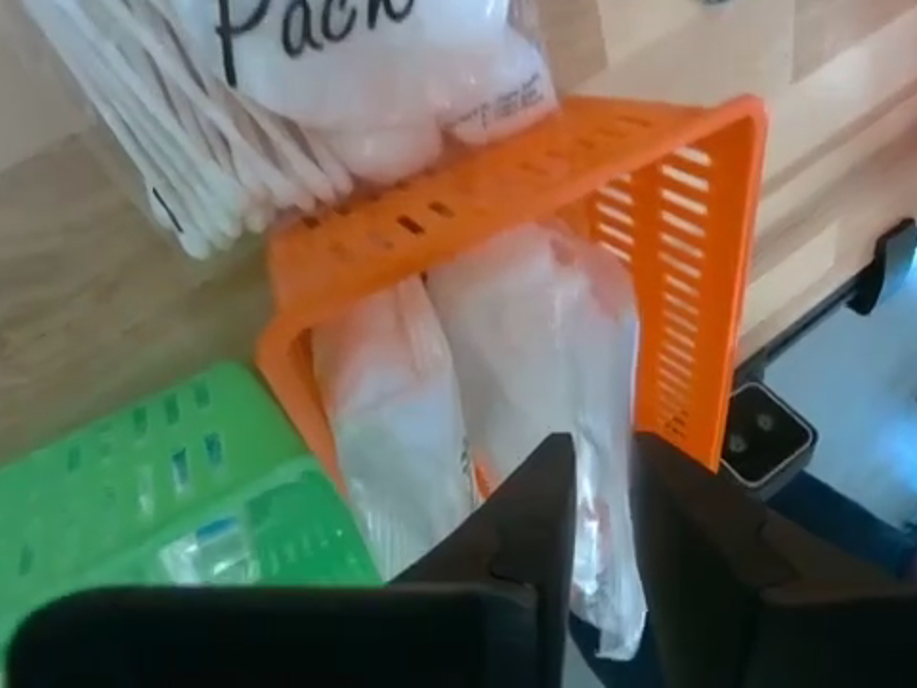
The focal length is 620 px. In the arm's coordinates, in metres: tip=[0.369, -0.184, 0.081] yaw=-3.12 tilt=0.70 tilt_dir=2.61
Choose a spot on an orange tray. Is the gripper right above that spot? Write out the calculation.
Orange tray: at (570, 165)
Going straight down, the gripper lands at: (397, 246)
Error right in the picture ≈ 0.020 m
Error up in the picture ≈ 0.035 m
Picture right, in the arm's axes = (cos(yaw), sin(yaw)) = (cos(-3.12), sin(-3.12)) = (-1.000, -0.022)
Picture up, in the arm's axes = (-sin(yaw), cos(yaw)) = (0.022, -1.000)
Move = error right × picture right + error up × picture up = 0.020 × (-1.000, -0.022) + 0.035 × (0.022, -1.000) = (-0.019, -0.035) m
New position = tip + move = (0.369, -0.184) + (-0.019, -0.035) = (0.350, -0.219) m
Length of the move = √((-0.019)² + (-0.035)²) = 0.040 m
Lined up (within 0.02 m)? 0.040 ≥ 0.02, so no
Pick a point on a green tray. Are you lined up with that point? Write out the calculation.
Green tray: at (182, 495)
Going straight down, the gripper lands at: (397, 246)
Error right in the picture ≈ -0.066 m
Error up in the picture ≈ -0.012 m
Picture right, in the arm's axes = (cos(yaw), sin(yaw)) = (cos(-3.12), sin(-3.12)) = (-1.000, -0.022)
Picture up, in the arm's axes = (-sin(yaw), cos(yaw)) = (0.022, -1.000)
Move = error right × picture right + error up × picture up = -0.066 × (-1.000, -0.022) + (-0.012) × (0.022, -1.000) = (0.066, 0.013) m
New position = tip + move = (0.369, -0.184) + (0.066, 0.013) = (0.435, -0.171) m
Length of the move = √(0.066² + 0.013²) = 0.067 m
Lined up (within 0.02 m)? 0.067 ≥ 0.02, so no
